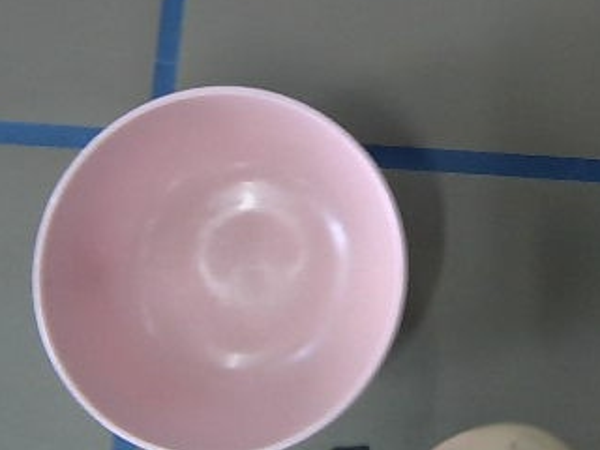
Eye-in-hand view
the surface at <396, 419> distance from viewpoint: 0.353 metres
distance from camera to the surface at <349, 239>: 0.341 metres
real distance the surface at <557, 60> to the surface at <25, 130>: 0.222 metres
